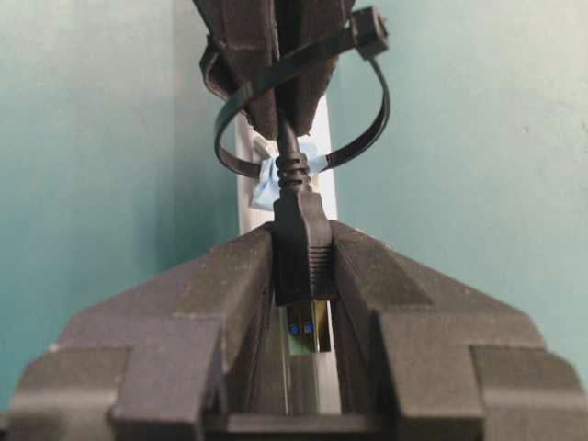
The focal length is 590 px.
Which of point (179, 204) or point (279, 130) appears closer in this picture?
point (279, 130)

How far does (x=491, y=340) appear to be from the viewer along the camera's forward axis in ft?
0.244

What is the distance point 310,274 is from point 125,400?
0.244ft

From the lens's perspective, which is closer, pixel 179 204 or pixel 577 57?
pixel 179 204

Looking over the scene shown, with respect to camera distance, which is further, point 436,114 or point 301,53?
point 436,114

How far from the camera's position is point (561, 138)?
0.220m

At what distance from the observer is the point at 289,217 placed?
147 millimetres

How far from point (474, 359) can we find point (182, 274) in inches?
2.06

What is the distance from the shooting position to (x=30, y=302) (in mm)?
189

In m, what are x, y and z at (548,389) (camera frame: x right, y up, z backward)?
(0.030, -0.020, -0.067)

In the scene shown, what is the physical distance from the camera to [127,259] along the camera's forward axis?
0.639 feet

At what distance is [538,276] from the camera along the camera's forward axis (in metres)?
0.204

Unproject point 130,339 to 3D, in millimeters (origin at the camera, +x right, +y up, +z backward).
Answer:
(-20, -16, -76)

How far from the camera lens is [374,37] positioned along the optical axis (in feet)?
0.364

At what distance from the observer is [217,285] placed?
0.096 m

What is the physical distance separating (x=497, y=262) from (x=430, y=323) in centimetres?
13.9

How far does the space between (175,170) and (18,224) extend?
5.5 cm
